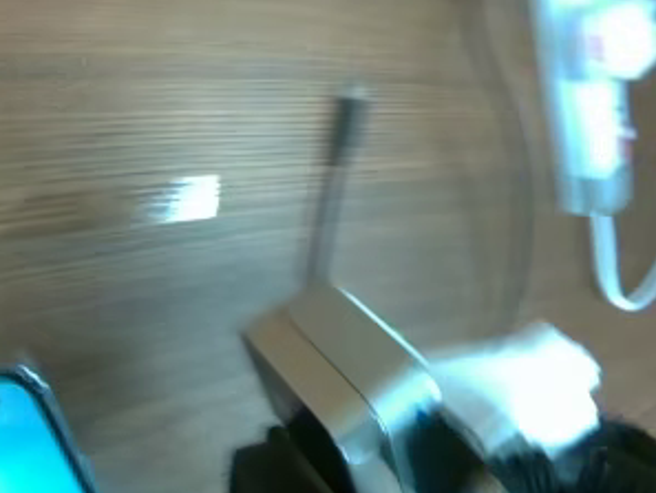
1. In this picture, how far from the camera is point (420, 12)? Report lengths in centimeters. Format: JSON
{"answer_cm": 38.7}
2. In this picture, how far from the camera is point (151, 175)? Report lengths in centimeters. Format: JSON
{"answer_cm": 27.4}
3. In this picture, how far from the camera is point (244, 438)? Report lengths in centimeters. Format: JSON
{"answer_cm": 32.6}
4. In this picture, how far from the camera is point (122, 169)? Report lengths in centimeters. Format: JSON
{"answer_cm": 26.4}
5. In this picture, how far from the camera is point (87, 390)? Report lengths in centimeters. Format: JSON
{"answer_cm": 26.3}
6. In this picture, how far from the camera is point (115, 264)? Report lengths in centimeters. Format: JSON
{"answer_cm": 26.6}
